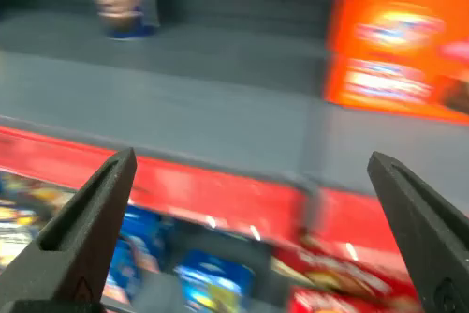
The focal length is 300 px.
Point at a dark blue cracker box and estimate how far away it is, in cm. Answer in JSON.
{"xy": [123, 285], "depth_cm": 50.3}
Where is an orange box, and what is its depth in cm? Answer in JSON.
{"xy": [434, 60], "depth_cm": 20.4}
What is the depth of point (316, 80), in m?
0.289
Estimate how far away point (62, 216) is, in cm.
8.4
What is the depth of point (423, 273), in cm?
8.7
